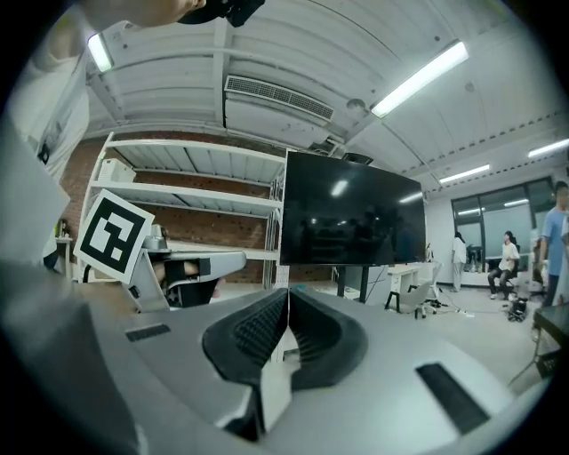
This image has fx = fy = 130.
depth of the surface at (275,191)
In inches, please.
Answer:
Roughly 67.0 inches from the viewpoint.
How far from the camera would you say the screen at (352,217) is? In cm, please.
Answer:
About 79.1 centimetres.
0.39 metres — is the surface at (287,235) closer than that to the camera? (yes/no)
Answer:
No.
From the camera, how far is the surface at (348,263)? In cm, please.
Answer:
Close to 76.1 centimetres.
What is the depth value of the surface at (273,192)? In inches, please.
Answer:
67.1 inches from the camera.
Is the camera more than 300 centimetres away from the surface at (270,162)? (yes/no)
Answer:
No.
